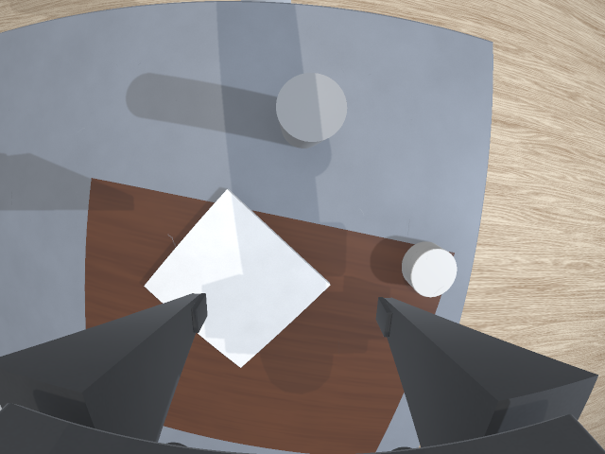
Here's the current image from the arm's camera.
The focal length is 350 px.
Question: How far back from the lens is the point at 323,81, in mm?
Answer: 145 millimeters

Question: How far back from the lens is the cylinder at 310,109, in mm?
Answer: 147 millimeters

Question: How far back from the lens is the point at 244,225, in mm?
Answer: 242 millimeters

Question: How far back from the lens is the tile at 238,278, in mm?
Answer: 249 millimeters

